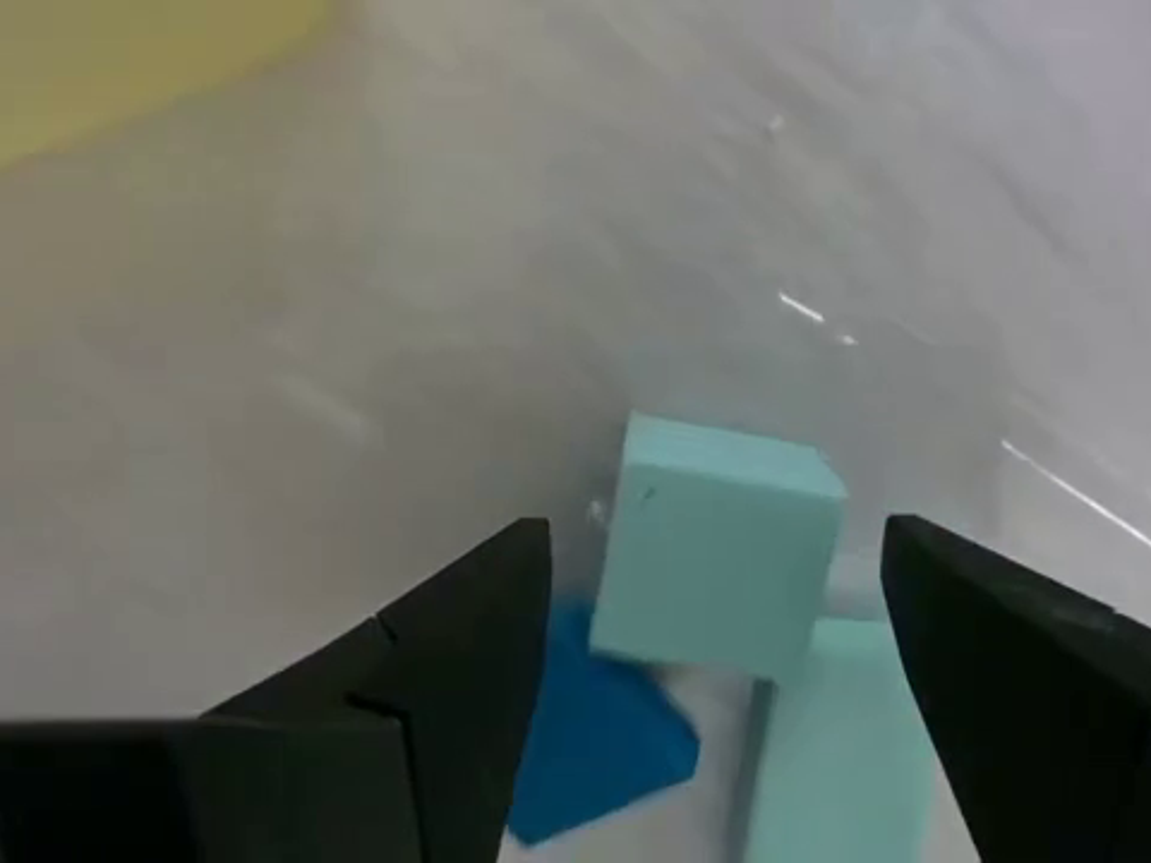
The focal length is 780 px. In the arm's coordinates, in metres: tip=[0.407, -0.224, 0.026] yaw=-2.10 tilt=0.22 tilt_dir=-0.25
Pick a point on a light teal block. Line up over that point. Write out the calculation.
Light teal block: pixel (715, 564)
Where the gripper would land: (737, 556)
Gap right in the image ≈ -0.003 m
Gap up in the image ≈ -0.002 m
Image right, in the arm's axes = (cos(yaw), sin(yaw)) = (cos(-2.10), sin(-2.10)) = (-0.505, -0.863)
Image up, in the arm's axes = (-sin(yaw), cos(yaw)) = (0.863, -0.505)
Move = gap right × image right + gap up × image up = -0.003 × (-0.505, -0.863) + (-0.002) × (0.863, -0.505) = (0.000, 0.004) m
Target = tip + move = (0.407, -0.224) + (0.000, 0.004) = (0.407, -0.220) m
Distance to move = √(0.000² + 0.004²) = 0.004 m
Lined up already (within 0.02 m)? 0.004 < 0.02, so yes
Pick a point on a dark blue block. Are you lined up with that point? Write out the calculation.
Dark blue block: pixel (598, 734)
Where the gripper would land: (737, 556)
Gap right in the image ≈ -0.022 m
Gap up in the image ≈ -0.032 m
Image right, in the arm's axes = (cos(yaw), sin(yaw)) = (cos(-2.10), sin(-2.10)) = (-0.505, -0.863)
Image up, in the arm's axes = (-sin(yaw), cos(yaw)) = (0.863, -0.505)
Move = gap right × image right + gap up × image up = -0.022 × (-0.505, -0.863) + (-0.032) × (0.863, -0.505) = (-0.017, 0.035) m
Target = tip + move = (0.407, -0.224) + (-0.017, 0.035) = (0.390, -0.189) m
Distance to move = √((-0.017)² + 0.035²) = 0.039 m
Lined up (within 0.02 m)? 0.039 ≥ 0.02, so no
